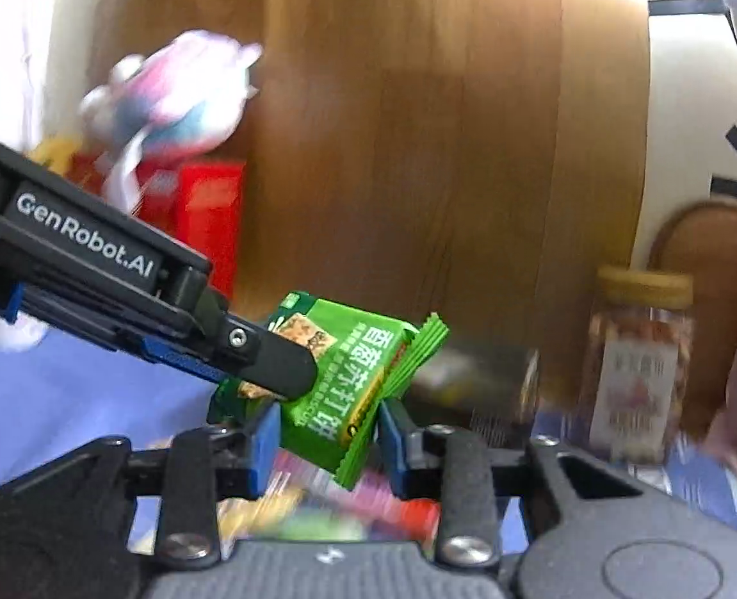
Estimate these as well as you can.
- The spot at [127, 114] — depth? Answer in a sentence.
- It's about 405 mm away.
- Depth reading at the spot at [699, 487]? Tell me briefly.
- About 290 mm.
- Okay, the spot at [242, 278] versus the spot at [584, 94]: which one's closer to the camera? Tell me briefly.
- Closer: the spot at [584, 94]
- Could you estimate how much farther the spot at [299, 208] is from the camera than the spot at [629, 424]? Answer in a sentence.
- It's 184 mm farther away.
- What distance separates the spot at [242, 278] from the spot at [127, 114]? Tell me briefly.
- roughly 240 mm
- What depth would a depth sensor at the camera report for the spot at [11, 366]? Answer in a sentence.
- It's roughly 369 mm from the lens.
